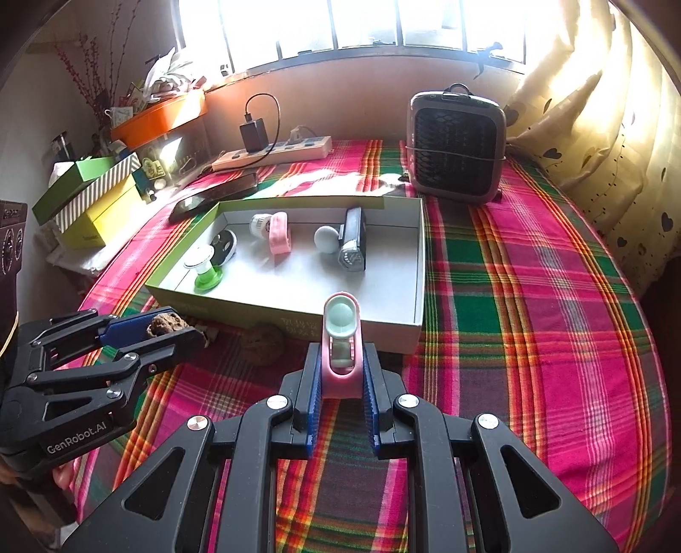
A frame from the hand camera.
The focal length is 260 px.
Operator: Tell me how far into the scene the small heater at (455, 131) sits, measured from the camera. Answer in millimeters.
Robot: 231 millimeters.
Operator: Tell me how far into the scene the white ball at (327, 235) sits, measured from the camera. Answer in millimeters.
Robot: 235 millimeters.
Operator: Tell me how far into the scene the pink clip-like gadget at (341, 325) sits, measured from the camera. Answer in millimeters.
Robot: 118 millimeters.
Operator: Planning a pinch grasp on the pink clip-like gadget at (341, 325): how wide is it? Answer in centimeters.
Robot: 1.8 centimeters.
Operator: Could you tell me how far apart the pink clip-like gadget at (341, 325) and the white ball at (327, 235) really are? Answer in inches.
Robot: 5.3 inches.
